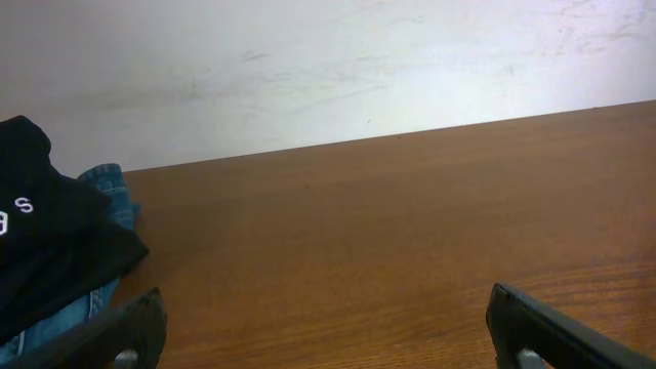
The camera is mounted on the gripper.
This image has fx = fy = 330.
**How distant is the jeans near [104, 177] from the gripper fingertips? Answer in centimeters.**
43.4 centimeters

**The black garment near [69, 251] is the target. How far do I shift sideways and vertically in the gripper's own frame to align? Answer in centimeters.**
left 21.5 centimeters and down 9.7 centimeters

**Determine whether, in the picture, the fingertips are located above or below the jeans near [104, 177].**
below

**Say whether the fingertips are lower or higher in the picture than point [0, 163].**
lower

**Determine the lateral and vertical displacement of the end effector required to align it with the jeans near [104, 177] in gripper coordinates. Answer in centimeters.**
left 28.6 centimeters and down 10.4 centimeters

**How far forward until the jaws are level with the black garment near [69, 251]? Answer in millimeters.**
149 millimeters

